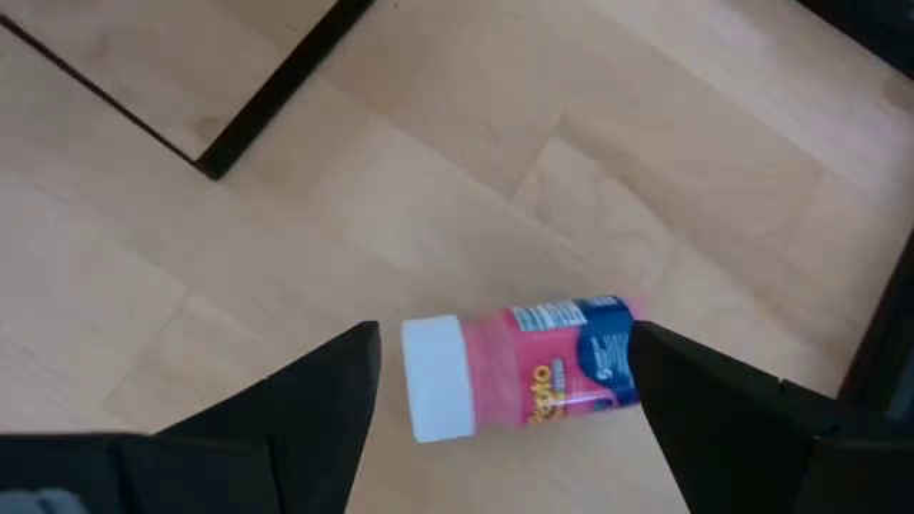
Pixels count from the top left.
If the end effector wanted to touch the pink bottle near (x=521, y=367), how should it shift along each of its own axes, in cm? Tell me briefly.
Move the gripper 0.8 cm to the right, 2.2 cm down and 2.1 cm forward.
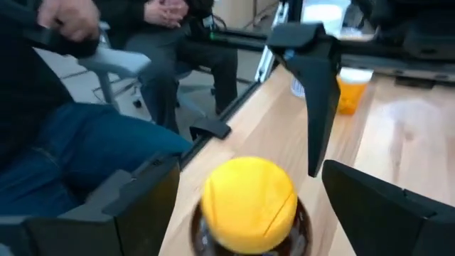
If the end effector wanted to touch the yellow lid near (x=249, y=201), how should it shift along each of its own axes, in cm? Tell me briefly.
Move the gripper 0.1 cm to the left, 1.3 cm down and 0.8 cm back.
